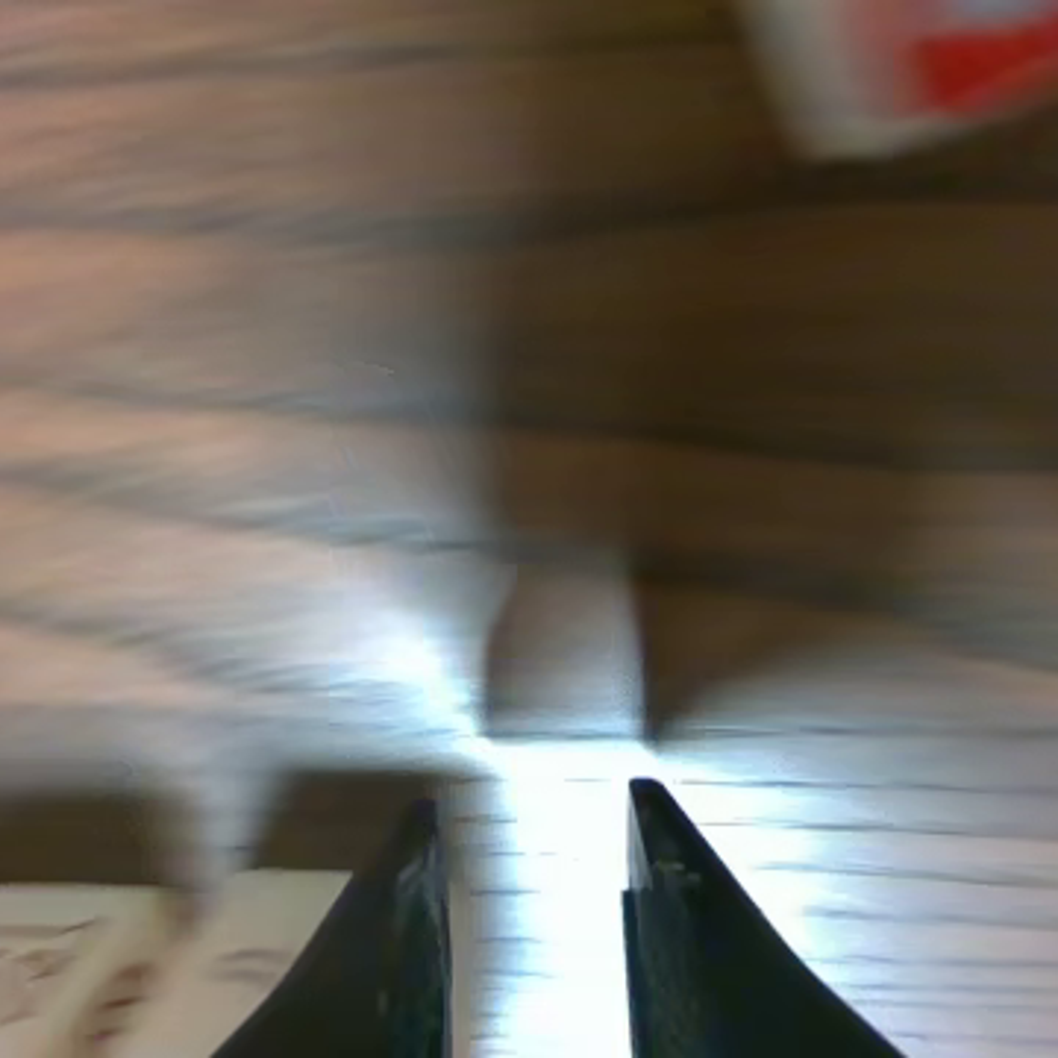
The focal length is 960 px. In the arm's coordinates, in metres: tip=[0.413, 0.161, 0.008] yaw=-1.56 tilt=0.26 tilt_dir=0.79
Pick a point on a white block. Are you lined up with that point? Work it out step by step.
White block: at (233, 959)
Going straight down, the gripper lands at: (532, 790)
Gap right in the image ≈ -0.034 m
Gap up in the image ≈ -0.021 m
Image right, in the arm's axes = (cos(yaw), sin(yaw)) = (cos(-1.56), sin(-1.56)) = (0.011, -1.000)
Image up, in the arm's axes = (-sin(yaw), cos(yaw)) = (1.000, 0.011)
Move = gap right · image right + gap up · image up = -0.034 · (0.011, -1.000) + (-0.021) · (1.000, 0.011) = (-0.021, 0.034) m
New position = tip + move = (0.413, 0.161) + (-0.021, 0.034) = (0.392, 0.195) m
Distance to move = √((-0.021)² + 0.034²) = 0.040 m
Lined up (within 0.02 m)? 0.040 ≥ 0.02, so no
